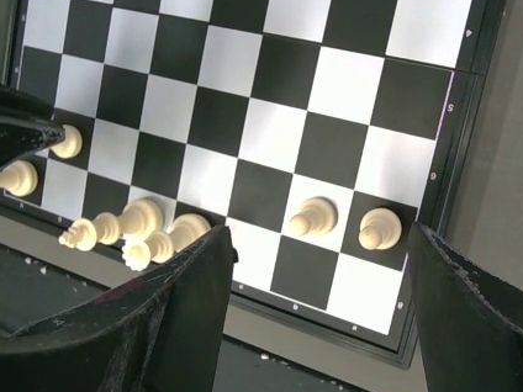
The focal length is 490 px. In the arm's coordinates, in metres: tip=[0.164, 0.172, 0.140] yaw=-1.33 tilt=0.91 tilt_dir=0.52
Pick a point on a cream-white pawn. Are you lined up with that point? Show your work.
Cream-white pawn: pixel (16, 179)
Where the gripper would land, going straight down: (390, 207)
Error right in the image ≈ -0.250 m
Error up in the image ≈ 0.011 m
Image right, in the arm's axes = (cos(yaw), sin(yaw)) = (cos(-1.33), sin(-1.33)) = (0.238, -0.971)
Image up, in the arm's axes = (-sin(yaw), cos(yaw)) = (0.971, 0.238)
Move = error right × image right + error up × image up = -0.250 × (0.238, -0.971) + 0.011 × (0.971, 0.238) = (-0.049, 0.245) m
New position = tip + move = (0.164, 0.172) + (-0.049, 0.245) = (0.115, 0.417) m
Length of the move = √((-0.049)² + 0.245²) = 0.250 m
Lined up (within 0.02 m)? 0.250 ≥ 0.02, so no
